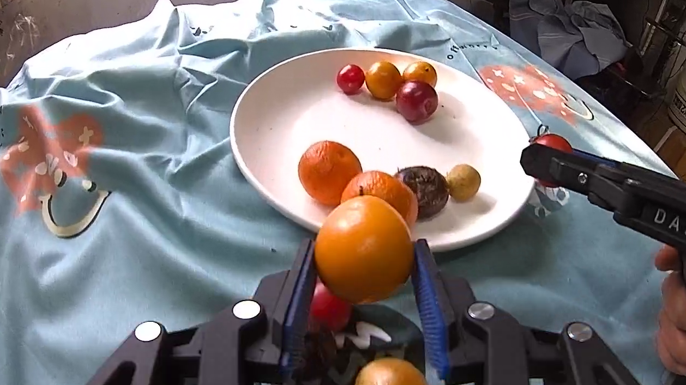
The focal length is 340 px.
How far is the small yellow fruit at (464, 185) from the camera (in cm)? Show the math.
Physical size: about 2.8 cm
Edges: (459, 164), (469, 200)
Size in pixels = sqrt((469 - 459)^2 + (200 - 164)^2) = 37 px
Depth = focal length * physical size / size in pixels = 340 * 2.8 / 37 = 25.7 cm
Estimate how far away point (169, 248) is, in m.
0.18
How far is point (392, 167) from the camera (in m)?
0.27
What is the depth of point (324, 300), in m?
0.16
